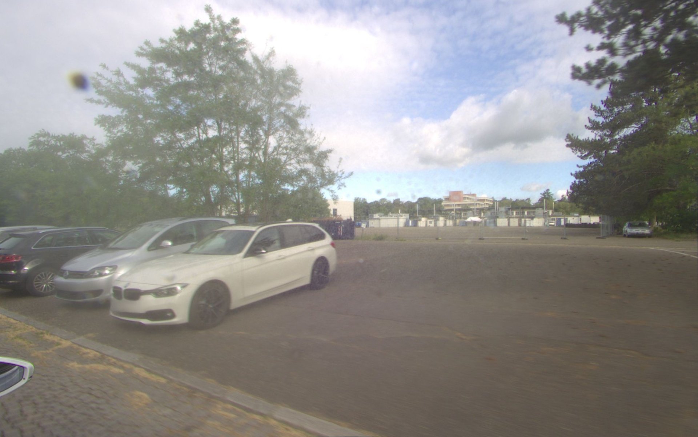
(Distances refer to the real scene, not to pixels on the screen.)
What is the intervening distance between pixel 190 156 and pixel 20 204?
225 feet

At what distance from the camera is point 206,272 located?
5224mm

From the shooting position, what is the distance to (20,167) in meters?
71.3

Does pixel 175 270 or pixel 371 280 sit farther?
pixel 371 280

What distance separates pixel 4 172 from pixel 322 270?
95589mm

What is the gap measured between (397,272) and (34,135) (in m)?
13.8

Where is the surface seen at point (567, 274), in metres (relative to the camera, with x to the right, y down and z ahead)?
(5.24, 1.12, 8.57)

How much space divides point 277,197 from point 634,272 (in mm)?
16053

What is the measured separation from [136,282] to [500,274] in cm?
767

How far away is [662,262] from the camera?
33.4 ft

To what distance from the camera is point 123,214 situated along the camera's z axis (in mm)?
12786

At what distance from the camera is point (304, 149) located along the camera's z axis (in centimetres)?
1960

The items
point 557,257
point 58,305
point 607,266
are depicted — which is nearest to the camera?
point 58,305

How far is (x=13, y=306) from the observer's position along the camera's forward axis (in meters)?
7.00

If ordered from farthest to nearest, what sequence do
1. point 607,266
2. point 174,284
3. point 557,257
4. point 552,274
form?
point 557,257 → point 607,266 → point 552,274 → point 174,284

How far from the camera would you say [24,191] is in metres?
59.9

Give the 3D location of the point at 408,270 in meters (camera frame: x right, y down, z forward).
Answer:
(1.62, 1.18, 9.72)

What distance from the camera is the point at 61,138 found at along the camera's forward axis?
13.7 meters

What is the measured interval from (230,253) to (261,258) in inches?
20.3

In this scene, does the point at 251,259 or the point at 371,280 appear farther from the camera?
the point at 371,280

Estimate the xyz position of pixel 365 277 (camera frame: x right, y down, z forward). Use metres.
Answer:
(0.39, 1.24, 8.77)

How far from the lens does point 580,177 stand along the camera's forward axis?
124ft

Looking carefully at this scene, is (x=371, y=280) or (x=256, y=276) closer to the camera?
(x=256, y=276)
